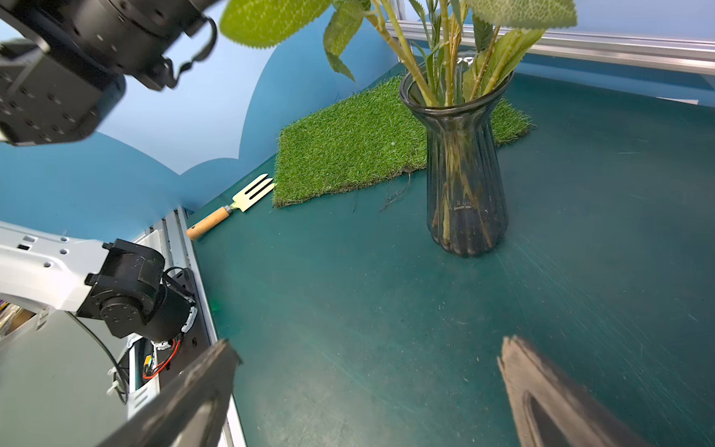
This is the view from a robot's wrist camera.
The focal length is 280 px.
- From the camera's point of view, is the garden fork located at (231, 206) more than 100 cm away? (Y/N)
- N.
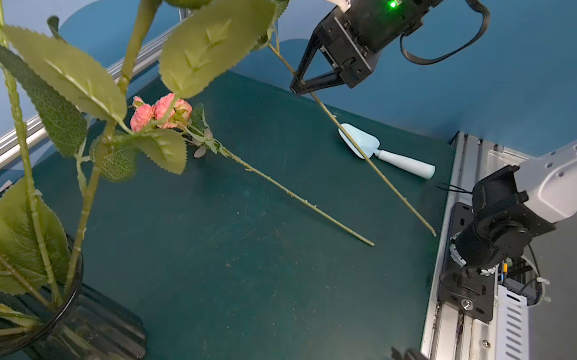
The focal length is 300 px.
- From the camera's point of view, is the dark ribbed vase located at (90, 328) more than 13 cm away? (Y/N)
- Y.
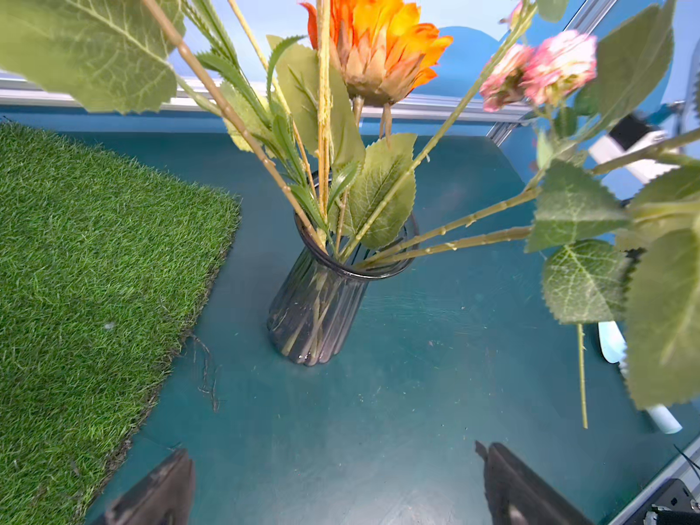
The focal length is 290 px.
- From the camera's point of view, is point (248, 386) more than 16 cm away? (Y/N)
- Y.
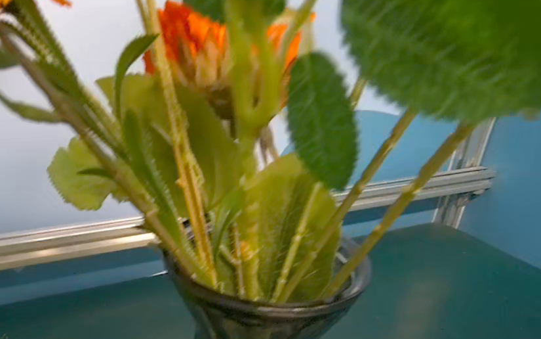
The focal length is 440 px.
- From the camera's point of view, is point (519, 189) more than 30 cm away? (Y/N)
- Y.
